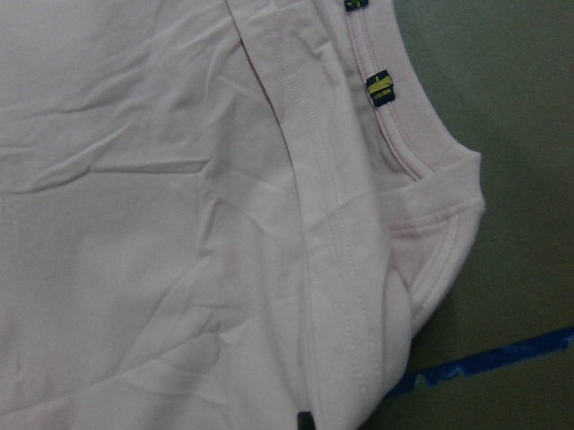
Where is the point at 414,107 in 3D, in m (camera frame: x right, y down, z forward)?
(0.063, -0.053, 0.208)

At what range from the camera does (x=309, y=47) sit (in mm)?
214

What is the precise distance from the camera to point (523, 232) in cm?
20.6

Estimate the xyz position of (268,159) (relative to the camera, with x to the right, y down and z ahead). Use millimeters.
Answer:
(-11, -29, 223)

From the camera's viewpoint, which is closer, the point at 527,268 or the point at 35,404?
the point at 527,268

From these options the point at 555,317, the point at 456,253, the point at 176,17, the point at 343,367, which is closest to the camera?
the point at 343,367

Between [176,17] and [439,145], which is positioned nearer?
[439,145]

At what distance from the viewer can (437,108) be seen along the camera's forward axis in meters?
0.211

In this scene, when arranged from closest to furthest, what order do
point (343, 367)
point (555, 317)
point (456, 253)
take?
point (343, 367) → point (456, 253) → point (555, 317)

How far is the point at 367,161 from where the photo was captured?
197 millimetres

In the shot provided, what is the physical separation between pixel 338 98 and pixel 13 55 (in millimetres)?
190

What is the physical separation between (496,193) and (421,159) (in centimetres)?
4.2

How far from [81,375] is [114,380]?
0.068ft

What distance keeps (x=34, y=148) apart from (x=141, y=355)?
13.3 cm

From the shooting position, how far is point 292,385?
186mm

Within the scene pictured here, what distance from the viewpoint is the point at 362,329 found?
0.533 feet

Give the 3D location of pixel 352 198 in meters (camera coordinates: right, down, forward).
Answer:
(0.030, -0.007, 0.191)

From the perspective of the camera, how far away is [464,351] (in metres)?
0.211

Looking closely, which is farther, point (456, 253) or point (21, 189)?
point (21, 189)

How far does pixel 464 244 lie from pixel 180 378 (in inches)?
6.12

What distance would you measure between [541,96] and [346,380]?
0.166m

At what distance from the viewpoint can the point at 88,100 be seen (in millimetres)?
233

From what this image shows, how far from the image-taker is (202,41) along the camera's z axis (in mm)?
224
